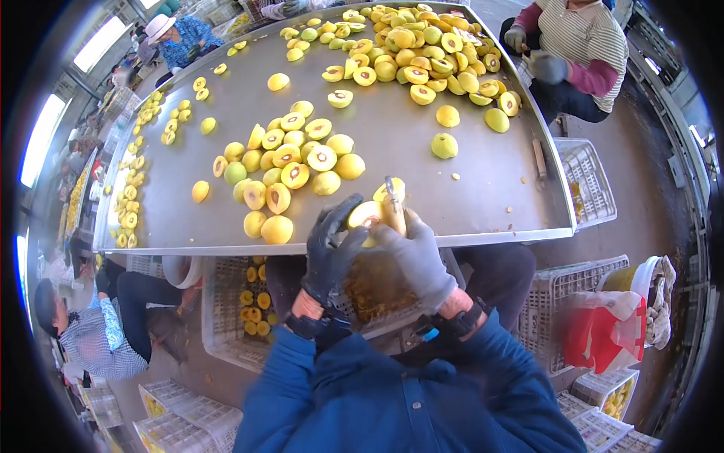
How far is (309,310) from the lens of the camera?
1.033 ft

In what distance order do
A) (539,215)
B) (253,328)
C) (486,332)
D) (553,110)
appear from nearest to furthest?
1. (486,332)
2. (539,215)
3. (553,110)
4. (253,328)

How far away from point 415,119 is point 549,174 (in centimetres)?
38.0

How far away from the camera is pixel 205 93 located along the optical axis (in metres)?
0.643

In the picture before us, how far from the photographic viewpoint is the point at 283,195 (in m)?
0.477

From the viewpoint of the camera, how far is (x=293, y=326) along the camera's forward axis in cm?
30.9

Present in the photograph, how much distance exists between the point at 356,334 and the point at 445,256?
292 mm

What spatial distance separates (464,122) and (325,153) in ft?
1.179

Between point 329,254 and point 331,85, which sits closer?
point 329,254

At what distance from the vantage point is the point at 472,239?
0.406 meters

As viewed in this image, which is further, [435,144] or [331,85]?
[331,85]

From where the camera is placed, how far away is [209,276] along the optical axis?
2.170 feet

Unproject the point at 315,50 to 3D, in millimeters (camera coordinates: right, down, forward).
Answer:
(-216, -693, 657)

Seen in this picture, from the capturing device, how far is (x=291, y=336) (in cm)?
30.6

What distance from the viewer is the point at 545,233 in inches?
15.13

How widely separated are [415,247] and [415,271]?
31mm

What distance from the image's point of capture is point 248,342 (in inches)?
31.16

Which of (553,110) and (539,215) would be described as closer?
(539,215)

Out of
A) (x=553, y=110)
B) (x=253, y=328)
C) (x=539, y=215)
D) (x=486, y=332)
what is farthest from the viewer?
(x=253, y=328)

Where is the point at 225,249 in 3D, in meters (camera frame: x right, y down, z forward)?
(-0.331, 0.034, 0.445)

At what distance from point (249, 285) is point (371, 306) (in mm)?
543

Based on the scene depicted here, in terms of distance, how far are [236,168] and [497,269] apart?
65.5 cm

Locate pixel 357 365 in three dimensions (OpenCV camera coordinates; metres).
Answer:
(-0.030, 0.264, 0.412)
